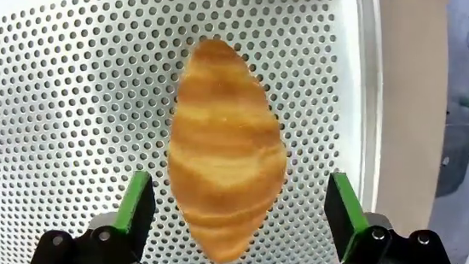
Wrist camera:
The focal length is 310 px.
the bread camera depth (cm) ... 15
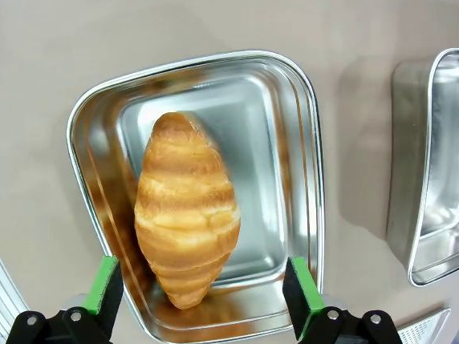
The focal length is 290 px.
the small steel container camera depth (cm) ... 17
